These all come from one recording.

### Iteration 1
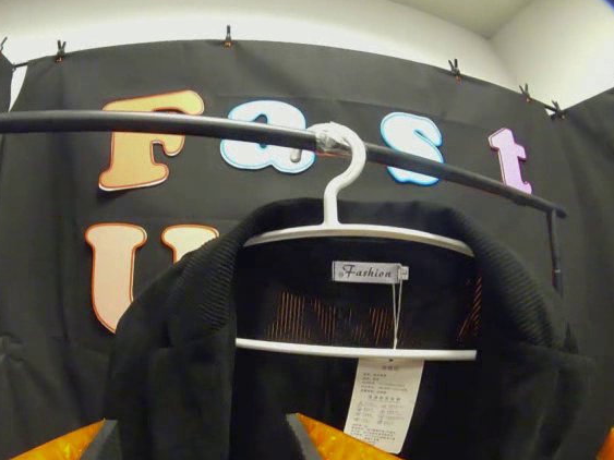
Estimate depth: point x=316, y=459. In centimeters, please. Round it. 9
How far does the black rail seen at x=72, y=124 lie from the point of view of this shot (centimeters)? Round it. 20
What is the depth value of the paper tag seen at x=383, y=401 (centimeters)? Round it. 22
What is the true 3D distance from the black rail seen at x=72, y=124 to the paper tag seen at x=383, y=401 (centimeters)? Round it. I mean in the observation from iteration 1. 32

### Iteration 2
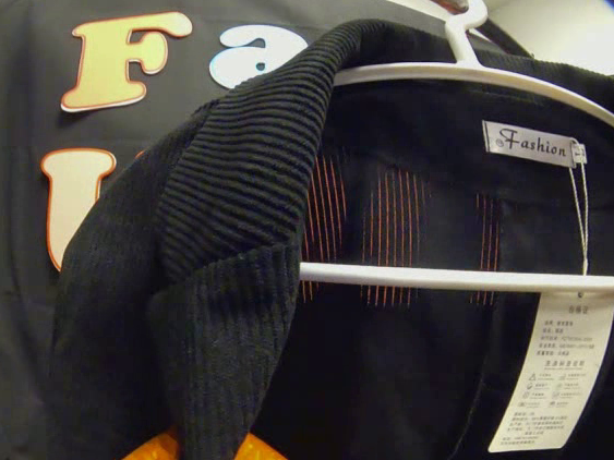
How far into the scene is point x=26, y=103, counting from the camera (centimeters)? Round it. 59

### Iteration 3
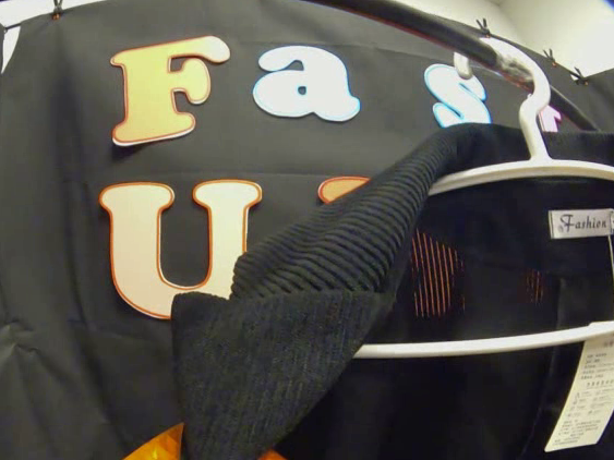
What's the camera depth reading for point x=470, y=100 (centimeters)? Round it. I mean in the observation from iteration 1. 108

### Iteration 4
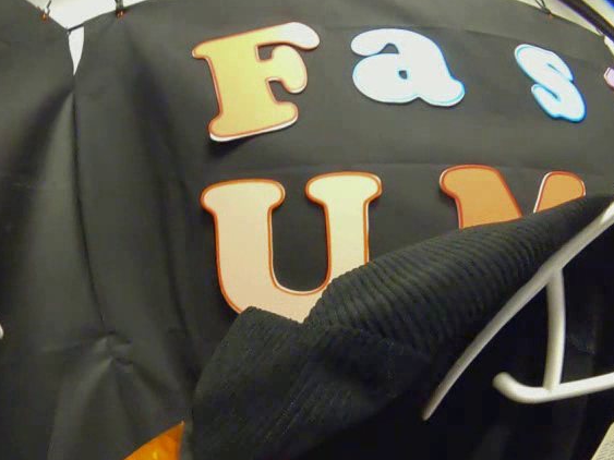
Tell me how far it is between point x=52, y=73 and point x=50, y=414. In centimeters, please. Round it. 100
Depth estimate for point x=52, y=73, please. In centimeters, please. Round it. 70
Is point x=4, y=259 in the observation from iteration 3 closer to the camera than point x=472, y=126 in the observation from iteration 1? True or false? True.
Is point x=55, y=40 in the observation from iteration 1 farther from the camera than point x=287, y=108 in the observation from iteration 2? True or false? True.

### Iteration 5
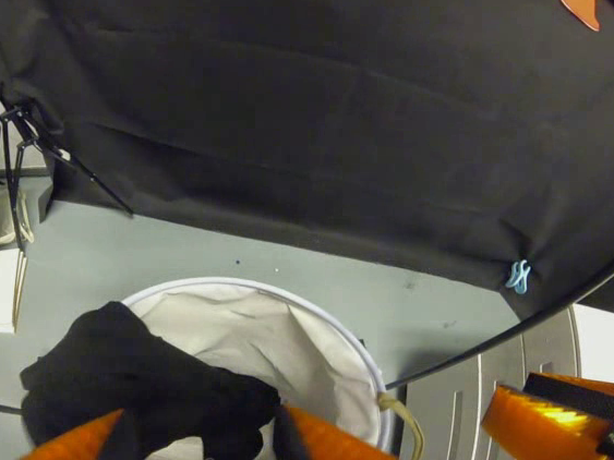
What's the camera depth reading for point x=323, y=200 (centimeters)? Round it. 94
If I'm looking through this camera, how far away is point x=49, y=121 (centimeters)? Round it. 65
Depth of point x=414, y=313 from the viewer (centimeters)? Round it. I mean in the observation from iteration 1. 25

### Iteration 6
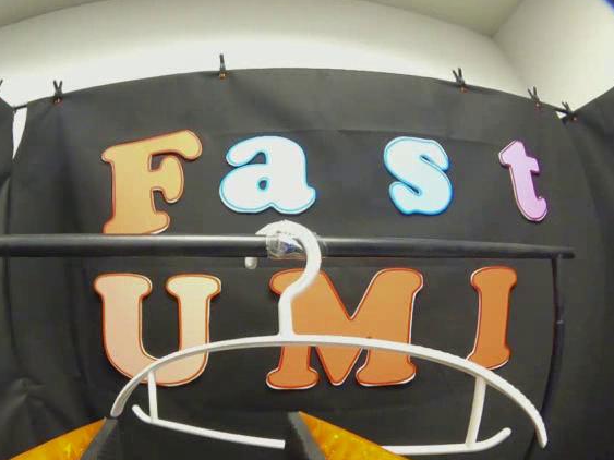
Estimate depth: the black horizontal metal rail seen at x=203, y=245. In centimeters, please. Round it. 24
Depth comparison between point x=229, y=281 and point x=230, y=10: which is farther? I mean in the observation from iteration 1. point x=230, y=10
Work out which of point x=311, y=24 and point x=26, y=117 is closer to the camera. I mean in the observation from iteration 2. point x=26, y=117
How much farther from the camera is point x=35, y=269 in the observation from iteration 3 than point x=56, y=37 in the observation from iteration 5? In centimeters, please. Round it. 14
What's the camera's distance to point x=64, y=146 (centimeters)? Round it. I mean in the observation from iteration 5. 74
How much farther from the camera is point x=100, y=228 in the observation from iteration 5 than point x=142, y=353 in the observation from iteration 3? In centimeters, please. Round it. 21
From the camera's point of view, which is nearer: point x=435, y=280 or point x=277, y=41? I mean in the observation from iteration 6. point x=435, y=280
